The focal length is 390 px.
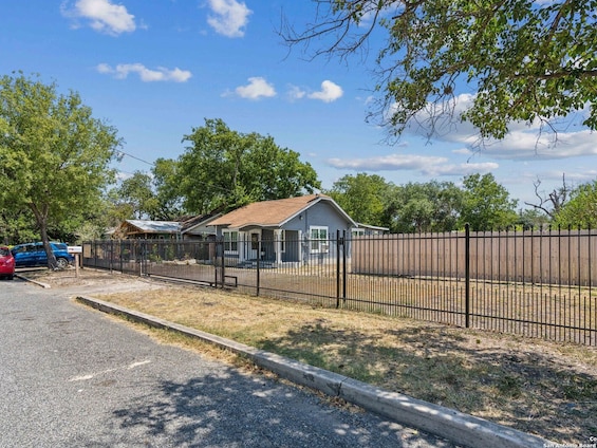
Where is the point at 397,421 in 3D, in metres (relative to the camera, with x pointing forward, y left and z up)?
(3.69, -0.94, -1.86)

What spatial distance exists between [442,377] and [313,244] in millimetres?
19467

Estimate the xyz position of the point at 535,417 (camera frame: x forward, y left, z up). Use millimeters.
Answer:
(3488, -2105, -1726)

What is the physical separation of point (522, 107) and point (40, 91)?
20367 mm

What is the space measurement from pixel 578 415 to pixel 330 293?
6.48 meters

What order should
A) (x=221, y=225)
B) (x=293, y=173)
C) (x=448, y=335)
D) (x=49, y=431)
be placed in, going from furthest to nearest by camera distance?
(x=293, y=173) > (x=221, y=225) > (x=448, y=335) > (x=49, y=431)

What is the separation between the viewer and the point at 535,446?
298 cm

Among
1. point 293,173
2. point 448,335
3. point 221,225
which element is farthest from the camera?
point 293,173

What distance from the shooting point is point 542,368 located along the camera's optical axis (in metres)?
4.75

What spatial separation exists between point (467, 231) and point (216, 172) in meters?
30.0

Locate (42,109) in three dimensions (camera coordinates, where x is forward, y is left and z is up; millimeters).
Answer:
(18004, 11866, 5317)

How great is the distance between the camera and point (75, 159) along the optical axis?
1834 cm

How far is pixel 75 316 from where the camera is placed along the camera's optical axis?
8.83m

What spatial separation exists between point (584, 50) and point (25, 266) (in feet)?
92.3

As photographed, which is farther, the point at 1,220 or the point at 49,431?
the point at 1,220

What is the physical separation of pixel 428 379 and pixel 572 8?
16.3 ft

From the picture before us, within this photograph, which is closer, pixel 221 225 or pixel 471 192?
pixel 221 225

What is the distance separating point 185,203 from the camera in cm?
3689

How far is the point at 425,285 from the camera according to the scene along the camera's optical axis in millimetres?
10487

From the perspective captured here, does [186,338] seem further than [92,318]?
No

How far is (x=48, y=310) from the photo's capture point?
961 centimetres

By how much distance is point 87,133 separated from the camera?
18581mm

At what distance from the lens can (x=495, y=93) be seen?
249 inches
